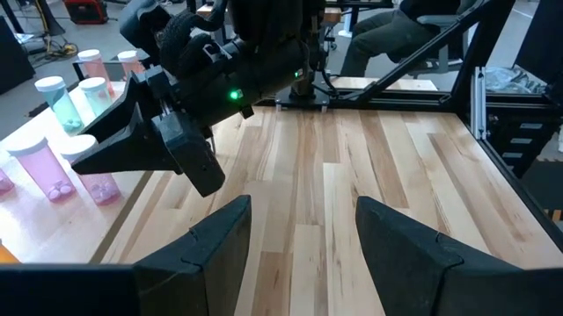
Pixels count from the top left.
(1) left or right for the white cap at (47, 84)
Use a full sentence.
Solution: For alignment with the white cap at (47, 84), the direction of travel is left.
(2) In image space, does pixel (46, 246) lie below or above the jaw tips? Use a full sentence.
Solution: In the image, pixel (46, 246) is below the jaw tips.
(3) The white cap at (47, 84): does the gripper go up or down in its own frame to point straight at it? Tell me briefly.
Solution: Move the gripper up.
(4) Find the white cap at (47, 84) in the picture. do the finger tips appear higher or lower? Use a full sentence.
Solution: In the picture, the finger tips appear lower than the white cap at (47, 84).
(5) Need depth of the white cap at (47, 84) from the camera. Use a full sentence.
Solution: In this image, the depth of the white cap at (47, 84) is roughly 32.3 cm.
